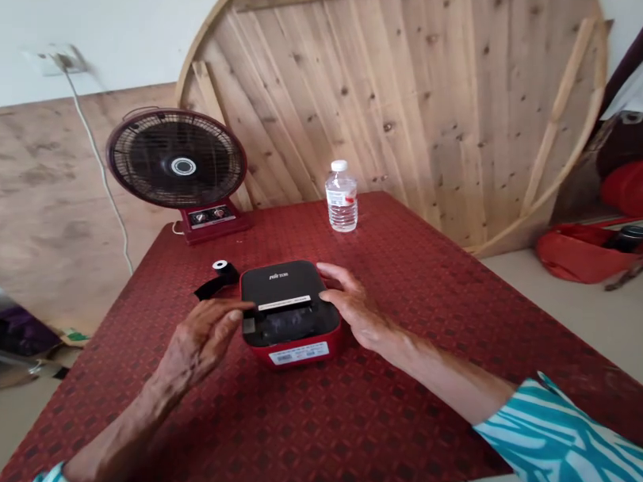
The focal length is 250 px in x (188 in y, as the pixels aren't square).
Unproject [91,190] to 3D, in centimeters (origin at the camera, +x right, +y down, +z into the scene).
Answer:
(-76.2, -21.7, 73.6)

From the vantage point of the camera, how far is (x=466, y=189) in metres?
1.14

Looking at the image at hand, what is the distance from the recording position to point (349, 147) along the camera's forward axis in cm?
85.6

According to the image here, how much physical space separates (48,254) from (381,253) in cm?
120.4

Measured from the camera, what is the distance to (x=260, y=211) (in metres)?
0.76

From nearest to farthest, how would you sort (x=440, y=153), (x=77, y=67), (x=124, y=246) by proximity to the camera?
1. (x=77, y=67)
2. (x=124, y=246)
3. (x=440, y=153)

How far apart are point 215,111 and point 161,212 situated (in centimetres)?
56.1

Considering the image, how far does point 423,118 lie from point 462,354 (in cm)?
91.1

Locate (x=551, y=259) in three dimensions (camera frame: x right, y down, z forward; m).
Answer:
(1.122, 0.109, 1.439)

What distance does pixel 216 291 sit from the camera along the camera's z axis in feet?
1.61

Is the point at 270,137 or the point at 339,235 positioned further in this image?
the point at 270,137

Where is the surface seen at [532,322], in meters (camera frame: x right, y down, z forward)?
(0.301, 0.154, 0.432)

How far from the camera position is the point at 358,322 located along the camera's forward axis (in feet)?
1.00

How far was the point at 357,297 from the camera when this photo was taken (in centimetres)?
32.0

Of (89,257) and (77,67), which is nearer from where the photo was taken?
(77,67)

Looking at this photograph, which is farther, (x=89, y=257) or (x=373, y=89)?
(x=89, y=257)

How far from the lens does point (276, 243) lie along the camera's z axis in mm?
623

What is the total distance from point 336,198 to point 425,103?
0.65 metres

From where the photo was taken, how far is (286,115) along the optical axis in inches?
28.93

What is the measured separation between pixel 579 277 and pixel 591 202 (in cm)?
81.9

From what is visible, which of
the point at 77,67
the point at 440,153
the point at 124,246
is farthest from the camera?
the point at 440,153

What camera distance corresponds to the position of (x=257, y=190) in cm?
86.7

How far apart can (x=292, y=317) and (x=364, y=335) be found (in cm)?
8.3
